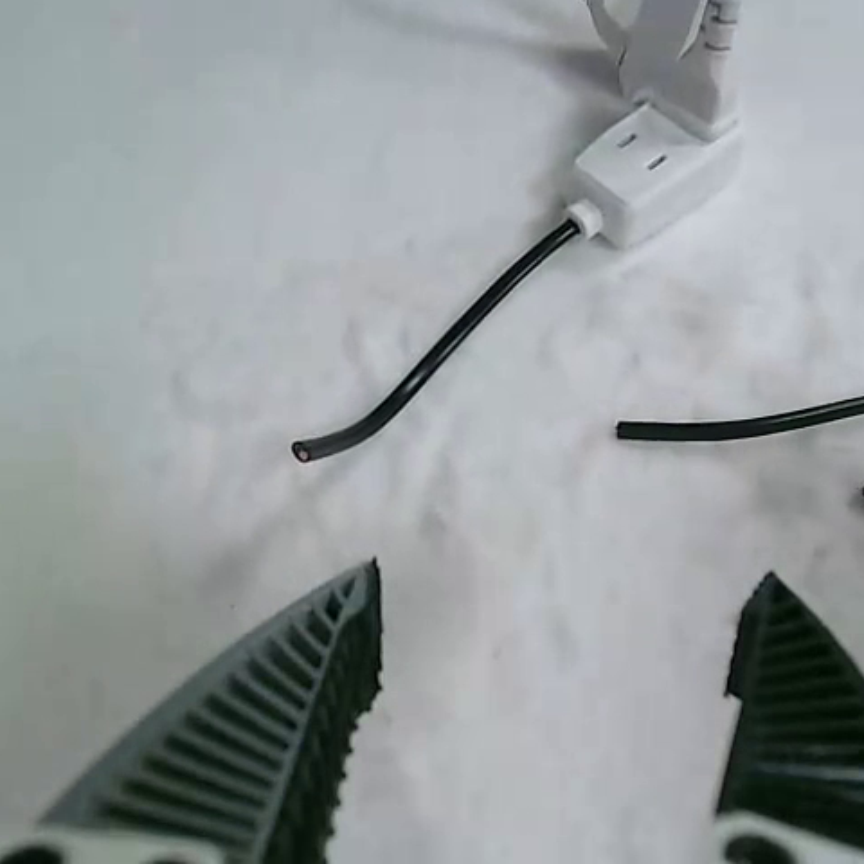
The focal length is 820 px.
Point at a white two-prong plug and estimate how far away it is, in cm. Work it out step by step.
Position in the image: (648, 171)
Endpoints: (580, 226), (696, 135)
Apparent size = sqrt((696 - 580)^2 + (226 - 135)^2) = 147 px
Actual size ≈ 4.0 cm
Depth = focal length * actual size / apparent size = 820 * 4.0 / 147 = 22.3 cm
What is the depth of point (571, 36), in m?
0.252
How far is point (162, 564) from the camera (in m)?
0.200
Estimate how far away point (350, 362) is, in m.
0.216
